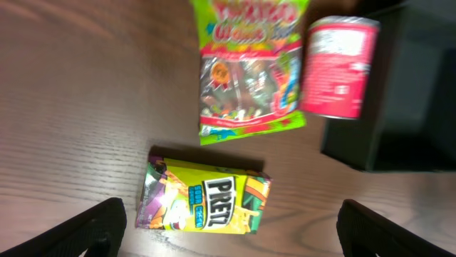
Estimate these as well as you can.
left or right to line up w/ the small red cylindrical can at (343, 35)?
Right
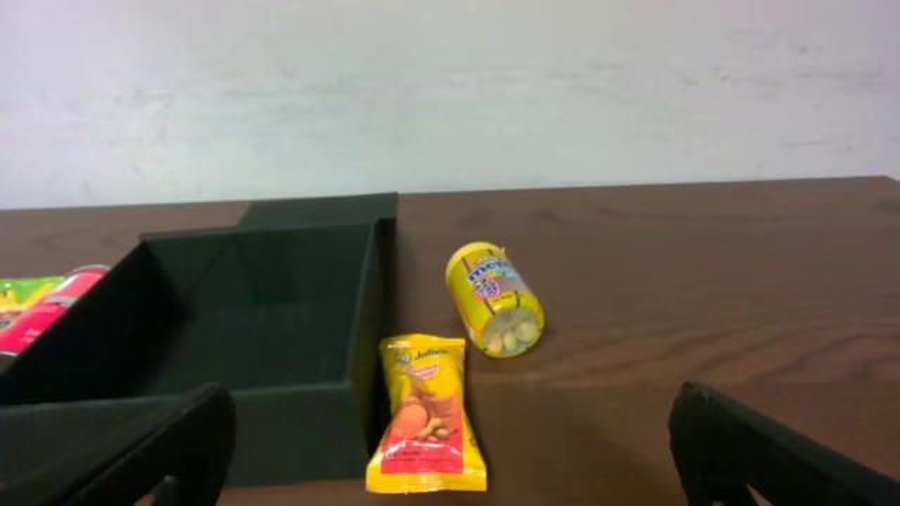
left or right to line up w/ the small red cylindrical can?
Left
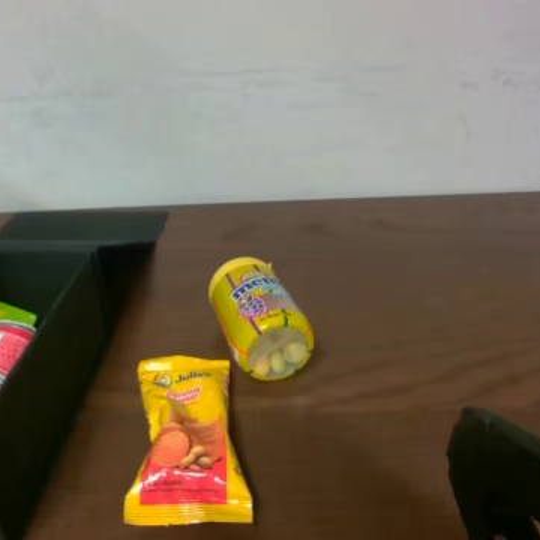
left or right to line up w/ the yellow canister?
Right
